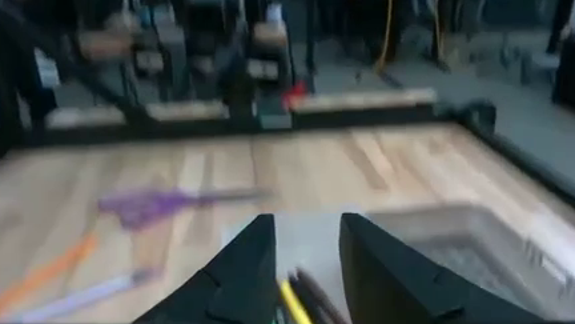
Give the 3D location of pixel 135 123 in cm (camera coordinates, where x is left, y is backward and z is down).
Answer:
(25.6, -72.3, -6.5)

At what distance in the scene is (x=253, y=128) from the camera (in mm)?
733

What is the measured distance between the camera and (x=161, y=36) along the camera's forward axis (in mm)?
514

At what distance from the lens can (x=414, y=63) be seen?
4.583 metres

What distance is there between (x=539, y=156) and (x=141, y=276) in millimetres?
2821

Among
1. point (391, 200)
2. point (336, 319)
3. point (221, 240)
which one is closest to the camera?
point (336, 319)

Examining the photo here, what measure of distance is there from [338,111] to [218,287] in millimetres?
712

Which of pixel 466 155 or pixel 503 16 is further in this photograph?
pixel 503 16

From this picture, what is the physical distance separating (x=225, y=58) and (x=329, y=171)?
0.208 m

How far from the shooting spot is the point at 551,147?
2.781 metres

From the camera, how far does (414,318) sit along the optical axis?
0.219 ft

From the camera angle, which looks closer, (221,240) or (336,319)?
(336,319)

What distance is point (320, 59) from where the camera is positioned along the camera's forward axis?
4426 mm

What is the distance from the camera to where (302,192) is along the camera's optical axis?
1.821 ft

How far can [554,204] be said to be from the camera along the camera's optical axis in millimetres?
503

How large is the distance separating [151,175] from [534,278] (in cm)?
47.7

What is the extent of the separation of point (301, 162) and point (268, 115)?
0.138 meters

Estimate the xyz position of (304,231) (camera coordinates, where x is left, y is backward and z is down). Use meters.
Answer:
(-0.017, -0.438, 0.070)

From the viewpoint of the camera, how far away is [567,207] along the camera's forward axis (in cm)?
49.5

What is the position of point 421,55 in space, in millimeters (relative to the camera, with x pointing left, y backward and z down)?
(-1451, -4738, -1155)

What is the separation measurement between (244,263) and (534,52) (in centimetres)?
485.9

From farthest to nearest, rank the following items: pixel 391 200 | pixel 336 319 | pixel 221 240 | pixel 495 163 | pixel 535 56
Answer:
pixel 535 56
pixel 495 163
pixel 391 200
pixel 221 240
pixel 336 319

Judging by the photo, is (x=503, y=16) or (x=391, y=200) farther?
(x=503, y=16)
